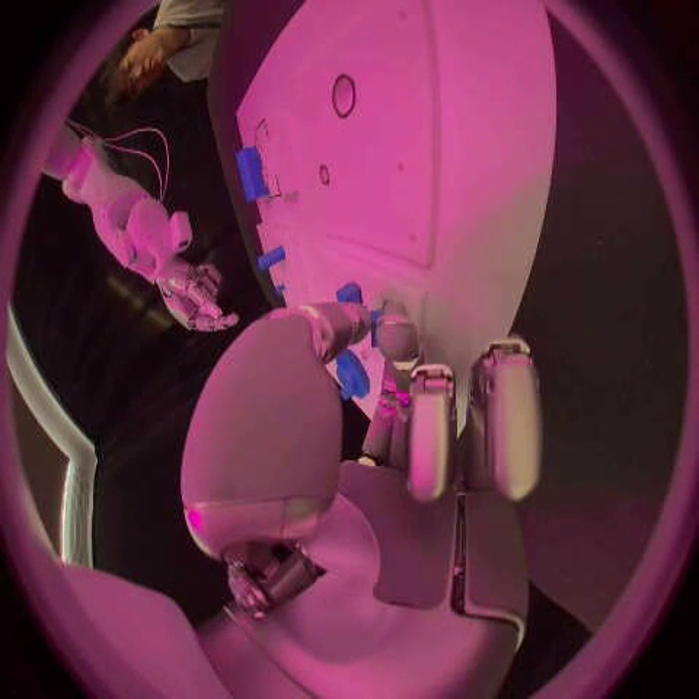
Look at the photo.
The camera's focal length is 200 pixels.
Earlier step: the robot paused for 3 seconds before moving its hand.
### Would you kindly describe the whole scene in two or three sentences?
A robotic hand with thick, rounded segments fills the lower middle of the view, close to a large pale panel with several blue objects near its edge. Another robotic arm and hand reach in from the left, and part of a person can be seen at the top left. The surroundings are dark, and the image has a strong pink tint.

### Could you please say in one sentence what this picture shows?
It is a pink-tinted, wide-angle view from a robot's wrist, with a robotic hand in front of a pale panel that has blue pieces along one edge.

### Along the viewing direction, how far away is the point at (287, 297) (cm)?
About 34.4 cm

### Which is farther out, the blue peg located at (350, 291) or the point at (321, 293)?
The point at (321, 293)

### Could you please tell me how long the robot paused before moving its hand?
The robot paused for 3 seconds.

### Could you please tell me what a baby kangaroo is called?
A joey.

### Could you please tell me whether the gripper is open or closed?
It appears partly closed.

